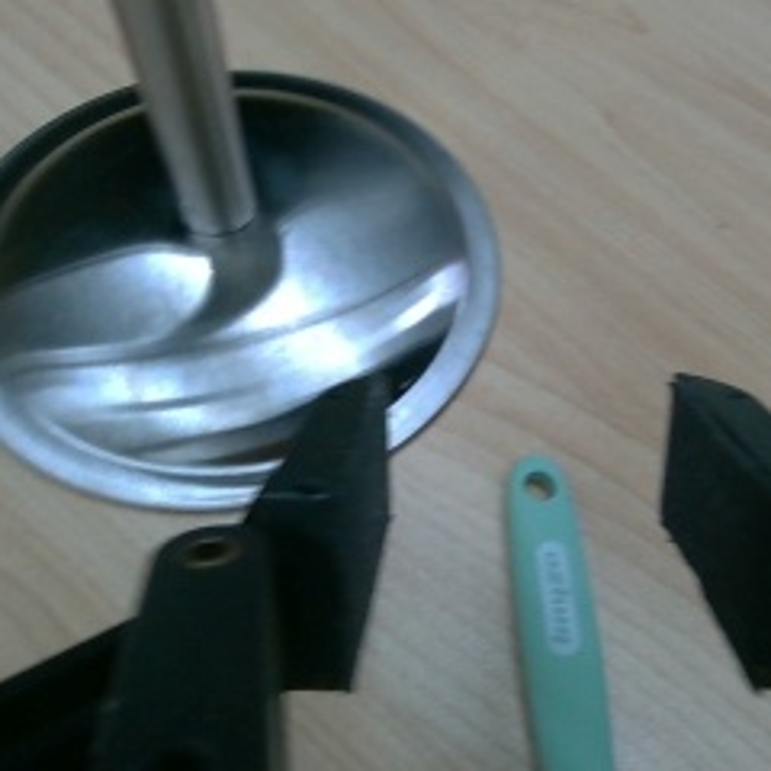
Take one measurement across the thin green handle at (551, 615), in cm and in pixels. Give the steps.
True size ≈ 1.7 cm
Edge pixels: (516, 620), (592, 610)
Size in the image = sqrt((592 - 516)^2 + (620 - 610)^2) = 77 px
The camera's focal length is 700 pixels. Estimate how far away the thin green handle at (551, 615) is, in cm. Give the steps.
Distance from the camera = focal length * true size / size in the image = 700 * 1.7 / 77 = 15.5 cm
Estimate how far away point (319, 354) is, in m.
0.18
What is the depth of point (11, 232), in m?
0.18
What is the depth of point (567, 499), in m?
0.17
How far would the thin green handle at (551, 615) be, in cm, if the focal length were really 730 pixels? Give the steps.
Distance from the camera = focal length * true size / size in the image = 730 * 1.7 / 77 = 16.1 cm
